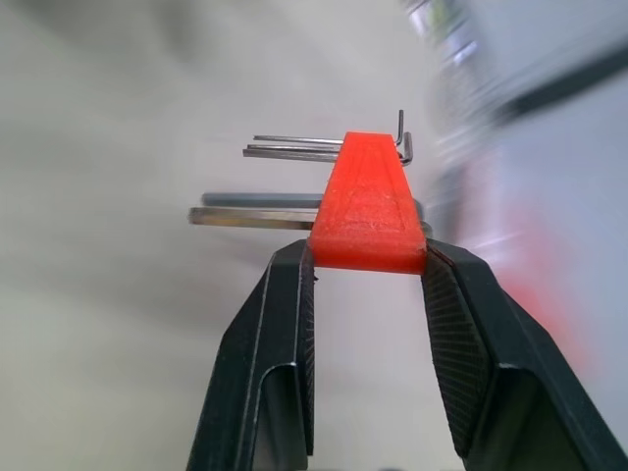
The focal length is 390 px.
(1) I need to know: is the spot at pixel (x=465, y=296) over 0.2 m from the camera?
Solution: No.
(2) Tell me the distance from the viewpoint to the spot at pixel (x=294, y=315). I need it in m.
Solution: Approx. 0.066 m.
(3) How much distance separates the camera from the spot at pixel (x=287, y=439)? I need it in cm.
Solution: Approx. 6.4 cm.
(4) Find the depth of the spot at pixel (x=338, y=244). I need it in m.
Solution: Approx. 0.092 m.
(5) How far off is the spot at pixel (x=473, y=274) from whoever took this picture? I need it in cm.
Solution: Approx. 7.2 cm.
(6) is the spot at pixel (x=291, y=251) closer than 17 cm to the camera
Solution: Yes.
